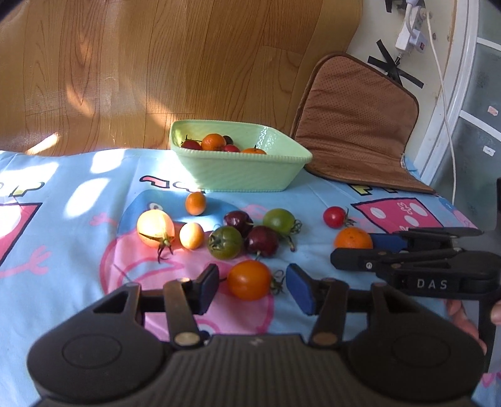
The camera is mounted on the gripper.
Reading across the image the way English is read, which one comes earlier, the orange tomato seen at x=249, y=279 or the pale yellow tomato seen at x=156, y=228?
=> the pale yellow tomato
To touch the orange tomato seen at x=249, y=279 and then the pale yellow tomato seen at x=156, y=228, should the gripper travel to the left or right?
=> left
